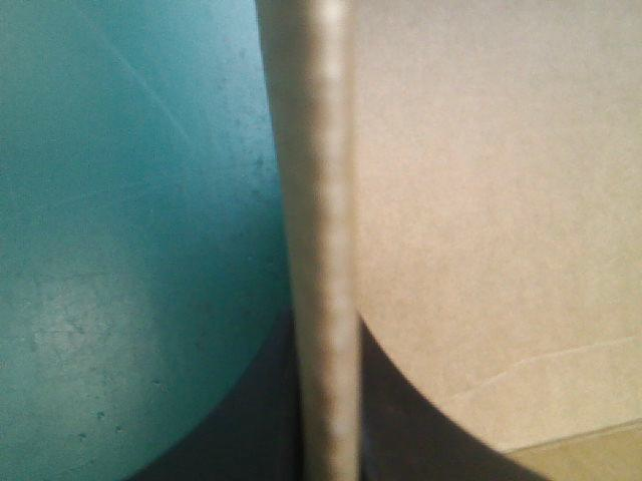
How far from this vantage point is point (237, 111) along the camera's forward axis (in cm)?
22.3

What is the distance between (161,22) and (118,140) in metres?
0.055

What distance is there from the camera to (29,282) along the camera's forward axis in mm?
223

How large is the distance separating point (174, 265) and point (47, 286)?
0.056m

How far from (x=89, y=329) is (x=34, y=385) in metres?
0.035

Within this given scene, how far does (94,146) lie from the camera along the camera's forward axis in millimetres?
221

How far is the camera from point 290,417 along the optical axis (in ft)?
0.247

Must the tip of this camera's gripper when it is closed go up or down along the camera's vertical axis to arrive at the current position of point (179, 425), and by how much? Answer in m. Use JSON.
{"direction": "down", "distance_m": 0.066}

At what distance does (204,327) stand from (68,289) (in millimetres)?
62

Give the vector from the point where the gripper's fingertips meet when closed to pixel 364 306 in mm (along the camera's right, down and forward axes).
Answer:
(18, 6, 84)

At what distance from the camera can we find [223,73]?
222 mm

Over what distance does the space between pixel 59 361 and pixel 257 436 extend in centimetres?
19.5

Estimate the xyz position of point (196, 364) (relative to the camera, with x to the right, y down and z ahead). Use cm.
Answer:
(-5.6, 6.9, 23.0)

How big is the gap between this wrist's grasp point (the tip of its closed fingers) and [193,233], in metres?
0.123

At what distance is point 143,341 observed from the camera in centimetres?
22.8

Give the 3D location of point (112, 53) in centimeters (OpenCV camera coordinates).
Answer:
(-8.9, -7.1, 21.8)

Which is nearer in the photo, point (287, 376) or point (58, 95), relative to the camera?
point (287, 376)

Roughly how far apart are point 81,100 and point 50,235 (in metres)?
0.061

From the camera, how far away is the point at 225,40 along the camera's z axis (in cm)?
22.1

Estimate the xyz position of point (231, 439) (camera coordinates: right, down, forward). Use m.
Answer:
(-0.012, 0.030, 0.067)

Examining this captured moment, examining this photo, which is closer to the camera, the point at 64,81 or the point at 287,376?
the point at 287,376

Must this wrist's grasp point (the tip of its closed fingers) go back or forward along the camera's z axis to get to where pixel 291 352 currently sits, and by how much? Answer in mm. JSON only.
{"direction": "back", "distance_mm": 27}

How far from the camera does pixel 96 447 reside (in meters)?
0.230

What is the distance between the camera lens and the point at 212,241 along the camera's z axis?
0.742 feet

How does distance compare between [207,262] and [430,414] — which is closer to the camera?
[430,414]
